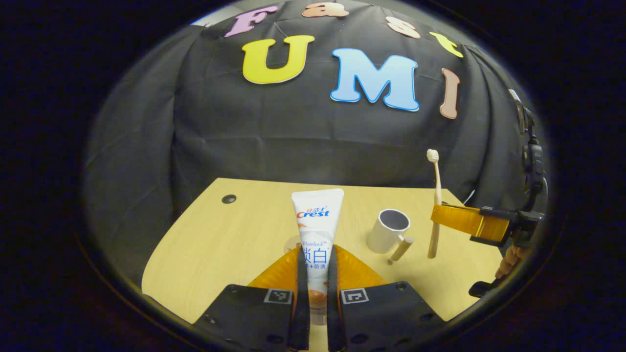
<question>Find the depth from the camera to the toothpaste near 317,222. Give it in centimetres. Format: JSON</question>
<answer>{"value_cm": 11.9}</answer>
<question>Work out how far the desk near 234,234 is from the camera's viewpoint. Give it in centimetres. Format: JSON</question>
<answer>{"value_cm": 40.7}</answer>
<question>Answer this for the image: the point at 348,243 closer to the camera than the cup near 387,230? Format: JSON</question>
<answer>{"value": false}</answer>
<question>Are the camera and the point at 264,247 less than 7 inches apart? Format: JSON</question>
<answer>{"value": false}</answer>
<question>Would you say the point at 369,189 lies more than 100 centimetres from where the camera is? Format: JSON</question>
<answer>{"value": false}</answer>
